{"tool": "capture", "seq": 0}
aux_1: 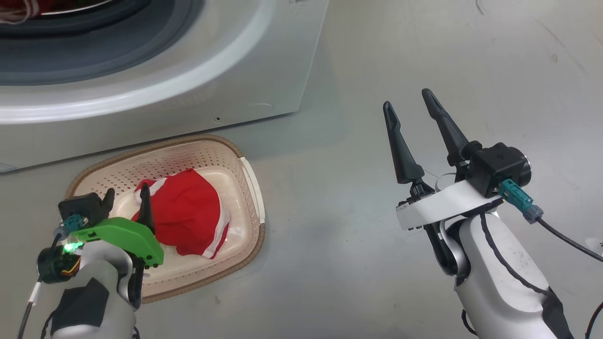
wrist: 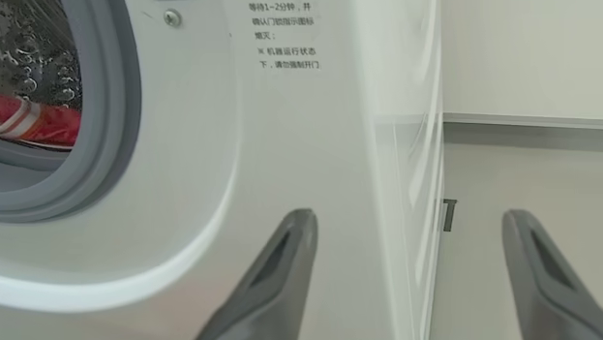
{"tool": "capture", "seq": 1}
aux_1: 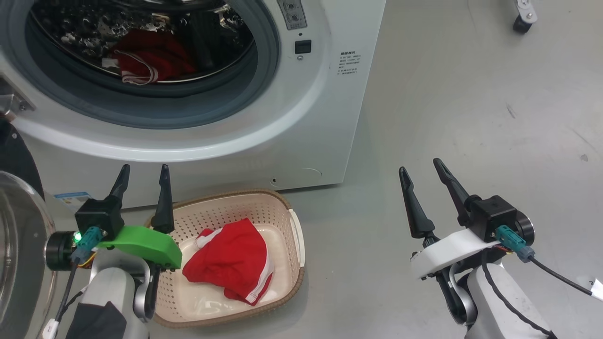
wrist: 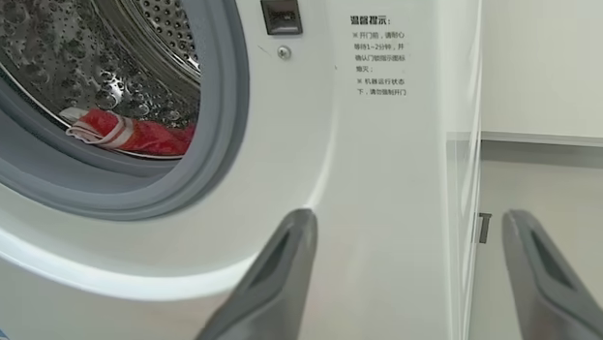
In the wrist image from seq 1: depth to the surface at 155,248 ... 436 mm
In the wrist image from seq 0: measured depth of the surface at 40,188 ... 351 mm
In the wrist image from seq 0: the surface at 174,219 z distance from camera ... 331 mm
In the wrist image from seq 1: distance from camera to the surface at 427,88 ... 250 mm
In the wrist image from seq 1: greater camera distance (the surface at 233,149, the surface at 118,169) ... the surface at 118,169
